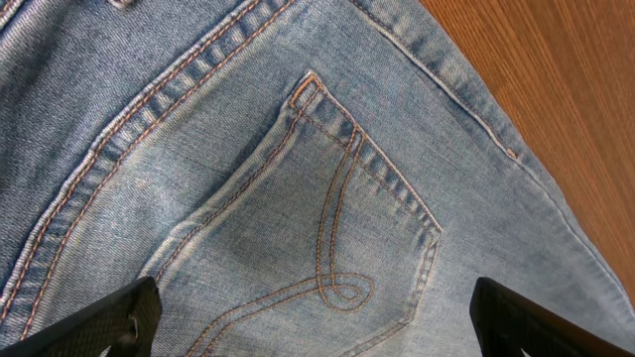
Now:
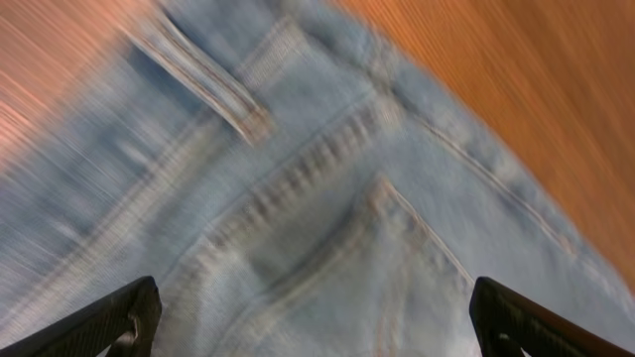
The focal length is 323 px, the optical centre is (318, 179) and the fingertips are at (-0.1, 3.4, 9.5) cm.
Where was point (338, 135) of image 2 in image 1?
[253, 18]
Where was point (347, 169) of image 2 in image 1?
[268, 64]
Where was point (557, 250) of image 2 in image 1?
[503, 163]
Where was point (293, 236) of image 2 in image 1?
[207, 149]
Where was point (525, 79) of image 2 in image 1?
out of view
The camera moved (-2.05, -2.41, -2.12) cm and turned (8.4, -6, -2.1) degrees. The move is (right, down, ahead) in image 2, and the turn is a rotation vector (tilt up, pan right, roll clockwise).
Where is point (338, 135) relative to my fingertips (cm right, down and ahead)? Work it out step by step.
Match in image 1: (253, 18)
Lens distortion: small
Without the rotation = (253, 18) rotated by (-8.4, 6, 2.1) degrees = (295, 74)
Parallax in y = 74 - 135 = -61 px
Pixels from centre = 74 - 179 = -105 px
Depth = (focal length * move down - pixels from centre * move ahead) / parallax = (323 * (-2.41) - (-105) * (-2.12)) / (-61) = (-778.43 - 222.6) / (-61) = -1001.03 / (-61) = 16.4 cm
Right of the camera = (x - centre x) * depth / focal length = (338 - 318) * 16.4 / 323 = 1.0 cm
Down from the camera = (y - centre y) * depth / focal length = (135 - 179) * 16.4 / 323 = -2.2 cm
Offset = (right, down, depth) - fingertips = (1.0, -2.2, 16.4) - (-0.1, 3.4, 9.5) = (1.1, -5.6, 6.9) cm
Between the fingers? no
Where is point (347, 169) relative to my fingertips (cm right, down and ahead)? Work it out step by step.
Match in image 1: (268, 64)
Lens distortion: small
Without the rotation = (268, 64) rotated by (-8.4, 6, 2.1) degrees = (307, 115)
Parallax in y = 115 - 169 = -54 px
Pixels from centre = 115 - 179 = -64 px
Depth = (focal length * move down - pixels from centre * move ahead) / parallax = (323 * (-2.41) - (-64) * (-2.12)) / (-54) = (-778.43 - 135.68) / (-54) = -914.11 / (-54) = 16.9 cm
Right of the camera = (x - centre x) * depth / focal length = (347 - 318) * 16.9 / 323 = 1.5 cm
Down from the camera = (y - centre y) * depth / focal length = (169 - 179) * 16.9 / 323 = -0.5 cm
Offset = (right, down, depth) - fingertips = (1.5, -0.5, 16.9) - (-0.1, 3.4, 9.5) = (1.6, -3.9, 7.4) cm
Between the fingers? no
